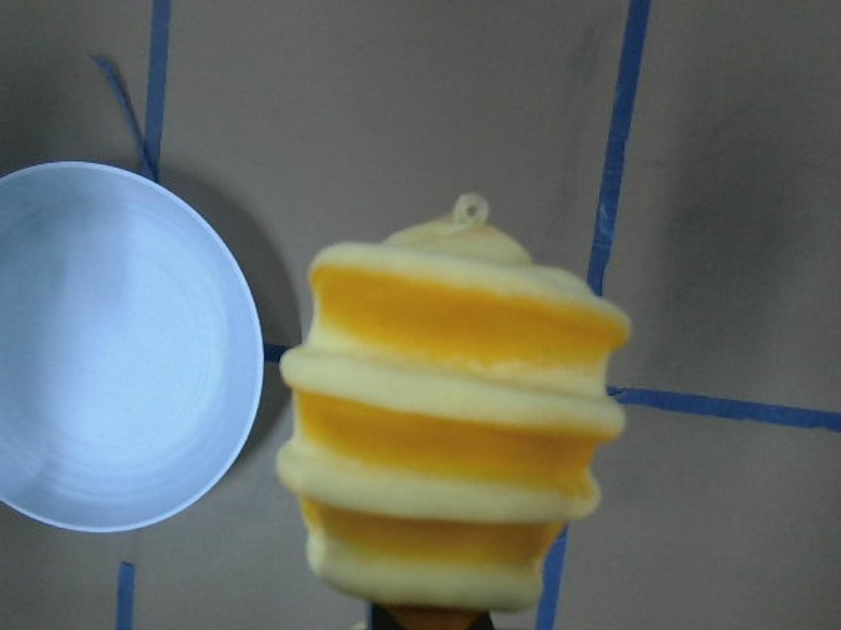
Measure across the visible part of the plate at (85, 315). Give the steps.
Real size ≈ 20.0 cm
Opposite edges: (87, 163), (87, 529)
Size in pixels = 529 - 163 = 366 px
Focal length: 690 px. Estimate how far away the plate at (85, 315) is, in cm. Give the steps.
Distance = focal length * real size / size in pixels = 690 * 20.0 / 366 = 37.7 cm
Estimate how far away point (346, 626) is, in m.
0.41
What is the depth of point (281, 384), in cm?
38.8
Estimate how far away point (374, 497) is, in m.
0.12
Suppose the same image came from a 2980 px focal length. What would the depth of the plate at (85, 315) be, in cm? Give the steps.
Distance = focal length * real size / size in pixels = 2980 * 20.0 / 366 = 162.8 cm
